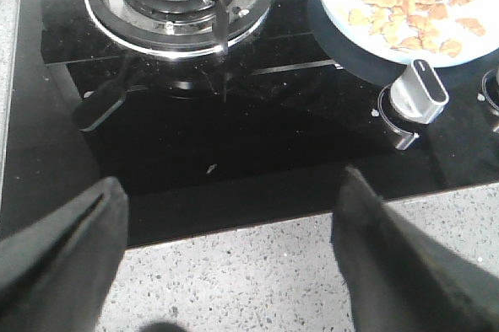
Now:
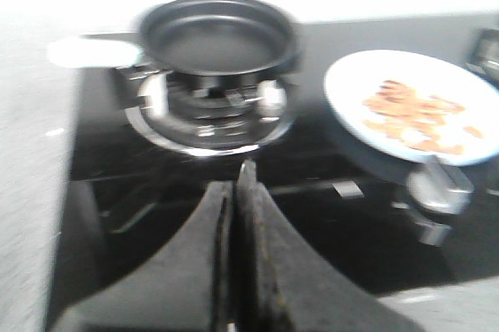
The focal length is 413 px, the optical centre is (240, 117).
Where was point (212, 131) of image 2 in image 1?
[176, 28]
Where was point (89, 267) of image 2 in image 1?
[46, 183]
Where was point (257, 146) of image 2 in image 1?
[226, 45]
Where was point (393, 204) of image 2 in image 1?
[369, 111]
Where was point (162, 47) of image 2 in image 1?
out of view
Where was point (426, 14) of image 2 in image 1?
out of view
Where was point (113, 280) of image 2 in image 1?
[72, 195]
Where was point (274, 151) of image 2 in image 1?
[245, 51]
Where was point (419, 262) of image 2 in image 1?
[387, 173]
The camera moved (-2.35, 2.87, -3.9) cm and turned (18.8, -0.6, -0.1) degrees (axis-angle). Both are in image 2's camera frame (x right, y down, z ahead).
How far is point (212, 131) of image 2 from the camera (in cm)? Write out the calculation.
Match in image 1: (176, 28)
Lens distortion: small
With the camera's turn undone = (176, 28) rotated by (-18.8, 0.6, 0.1) degrees = (181, 165)
Shift in y = 165 - 131 = 34 px
Pixels from centre = 165 - 117 = 48 px
Depth = (focal length · move down - pixels from centre · move ahead) / shift = (413 · 2.87 - 48 · (-3.9)) / 34 = (1185.31 - (-187.2)) / 34 = 1372.51 / 34 = 40.4 cm
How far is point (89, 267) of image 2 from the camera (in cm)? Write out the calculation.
Match in image 1: (46, 183)
Lens distortion: small
With the camera's turn undone = (46, 183) rotated by (-18.8, 0.6, 0.1) degrees = (29, 334)
Shift in y = 334 - 267 = 67 px
Pixels from centre = 334 - 117 = 217 px
Depth = (focal length · move down - pixels from centre · move ahead) / shift = (413 · 2.87 - 217 · (-3.9)) / 67 = (1185.31 - (-846.3)) / 67 = 2031.61 / 67 = 30.3 cm
